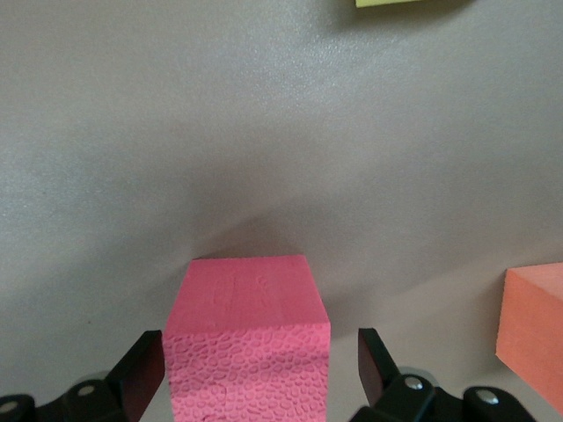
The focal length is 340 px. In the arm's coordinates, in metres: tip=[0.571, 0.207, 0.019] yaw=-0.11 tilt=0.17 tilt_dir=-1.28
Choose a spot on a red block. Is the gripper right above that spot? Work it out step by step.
Red block: at (249, 346)
Where the gripper would land: (261, 336)
Offset right in the picture ≈ -0.005 m
Offset up in the picture ≈ 0.023 m (measured parallel to the ground, though from here the point appears below the landing spot)
Picture right, in the arm's axes = (cos(yaw), sin(yaw)) = (cos(-0.11), sin(-0.11)) = (0.994, -0.110)
Picture up, in the arm's axes = (-sin(yaw), cos(yaw)) = (0.110, 0.994)
Move = offset right · picture right + offset up · picture up = -0.005 · (0.994, -0.110) + 0.023 · (0.110, 0.994) = (-0.002, 0.023) m
Goal = tip + move = (0.571, 0.207) + (-0.002, 0.023) = (0.569, 0.230) m
Distance to move = √((-0.002)² + 0.023²) = 0.023 m
Lined up (within 0.02 m)? 0.023 ≥ 0.02, so no
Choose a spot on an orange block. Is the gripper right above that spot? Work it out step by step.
Orange block: at (535, 331)
Where the gripper would land: (261, 336)
Offset right in the picture ≈ 0.146 m
Offset up in the picture ≈ -0.009 m
Picture right, in the arm's axes = (cos(yaw), sin(yaw)) = (cos(-0.11), sin(-0.11)) = (0.994, -0.110)
Picture up, in the arm's axes = (-sin(yaw), cos(yaw)) = (0.110, 0.994)
Move = offset right · picture right + offset up · picture up = 0.146 · (0.994, -0.110) + (-0.009) · (0.110, 0.994) = (0.144, -0.025) m
Goal = tip + move = (0.571, 0.207) + (0.144, -0.025) = (0.715, 0.182) m
Distance to move = √(0.144² + (-0.025)²) = 0.146 m
Lined up (within 0.02 m)? 0.146 ≥ 0.02, so no
